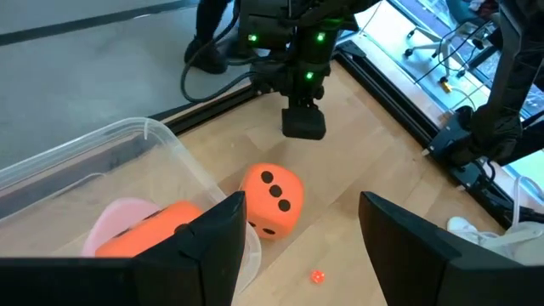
<question>Would the hand remain short of the die @ (273, 187) following a 11 cm forward move along its axis?
Options: No | Yes</question>
<answer>Yes</answer>
<question>How big is the sideways gap from the hand to the die @ (273, 187), and which way (centimetres)?</question>
<answer>Left by 1.2 cm</answer>
